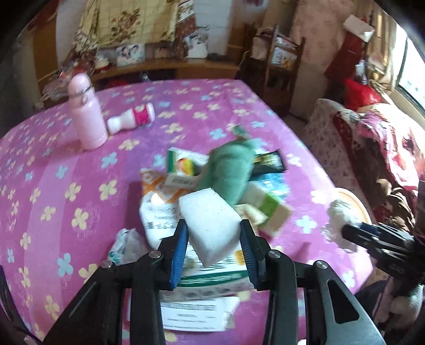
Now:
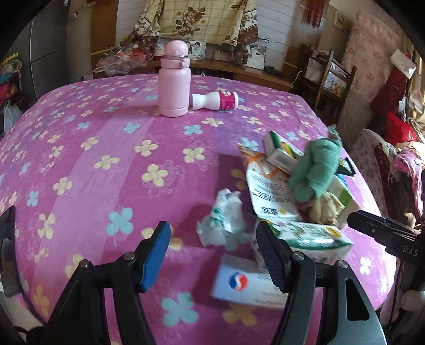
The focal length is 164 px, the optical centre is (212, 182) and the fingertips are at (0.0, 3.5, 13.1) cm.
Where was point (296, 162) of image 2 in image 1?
[197, 180]
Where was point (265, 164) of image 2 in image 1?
[164, 189]
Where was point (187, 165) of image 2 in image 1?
[102, 203]
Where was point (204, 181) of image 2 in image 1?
[115, 217]
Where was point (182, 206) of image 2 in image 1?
[101, 245]
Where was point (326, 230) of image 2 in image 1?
[230, 258]
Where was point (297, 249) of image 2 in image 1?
[183, 288]
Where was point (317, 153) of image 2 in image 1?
[217, 166]
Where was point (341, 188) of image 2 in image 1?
[261, 195]
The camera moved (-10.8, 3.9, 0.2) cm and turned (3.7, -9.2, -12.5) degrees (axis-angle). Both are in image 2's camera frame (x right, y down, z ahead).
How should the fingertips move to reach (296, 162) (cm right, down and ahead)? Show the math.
In image 1: (197, 180)
Lens distortion: too large to triangulate
Estimated depth ≈ 21.5 cm
Right of the camera ≈ 12.3 cm
Down from the camera ≈ -2.8 cm
Offset = (right, down, depth) − fingertips = (12.3, -2.8, 21.5) − (0.0, 3.5, 13.1) = (12.3, -6.3, 8.4) cm
Between the fingers? no
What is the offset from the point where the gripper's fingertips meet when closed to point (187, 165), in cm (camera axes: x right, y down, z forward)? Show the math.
In image 1: (102, 203)
Lens distortion: too large to triangulate
Estimated depth ≈ 24.2 cm
Right of the camera = (x − centre x) × depth ÷ focal length = (187 − 212) × 24.2 ÷ 164 = -3.7 cm
Down from the camera = (y − centre y) × depth ÷ focal length = (165 − 182) × 24.2 ÷ 164 = -2.5 cm
Offset = (right, down, depth) − fingertips = (-3.7, -2.5, 24.2) − (0.0, 3.5, 13.1) = (-3.7, -6.0, 11.1) cm
Between the fingers? no
